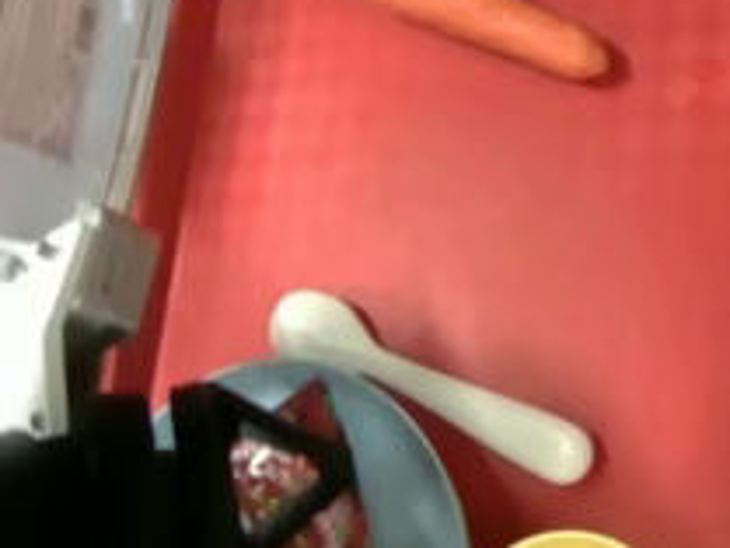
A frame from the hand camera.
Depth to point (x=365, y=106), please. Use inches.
The depth is 19.4 inches.

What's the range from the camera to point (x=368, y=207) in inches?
I'd say 18.9 inches.

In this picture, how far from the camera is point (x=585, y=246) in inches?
Somewhere near 16.5 inches.

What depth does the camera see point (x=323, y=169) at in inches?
Depth: 19.6 inches.

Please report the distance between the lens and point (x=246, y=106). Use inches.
It's roughly 20.9 inches from the lens.

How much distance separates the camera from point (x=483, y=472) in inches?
16.5 inches from the camera.

